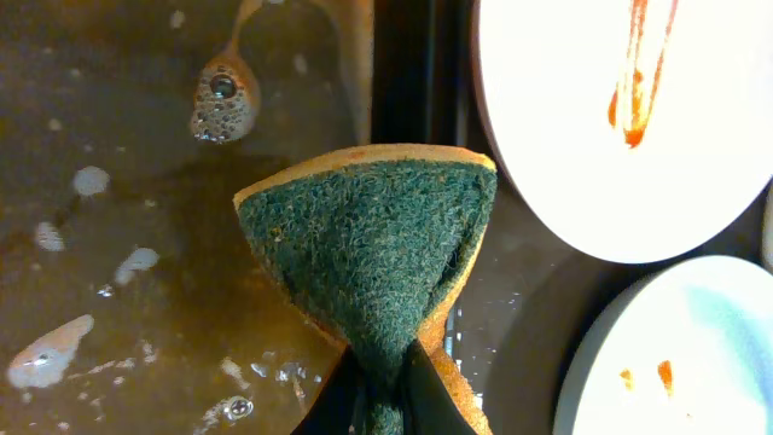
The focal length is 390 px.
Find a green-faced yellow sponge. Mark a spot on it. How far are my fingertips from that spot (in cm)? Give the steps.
Where the fingertips would meet: pixel (383, 357), depth ≈ 9.5 cm
Green-faced yellow sponge: pixel (364, 222), depth ≈ 8.2 cm
Forward = object depth − fingertip depth = 8.2 − 9.5 = -1.3 cm
Right of the fingertips ≈ -0.4 cm
Down from the fingertips ≈ -3.3 cm
Distance = √(forward² + right² + down²) = √((-1.3)² + (-0.4)² + (-3.3)²) = 3.6 cm
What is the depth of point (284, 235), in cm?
8.6
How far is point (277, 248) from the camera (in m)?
0.087
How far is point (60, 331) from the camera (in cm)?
11.9
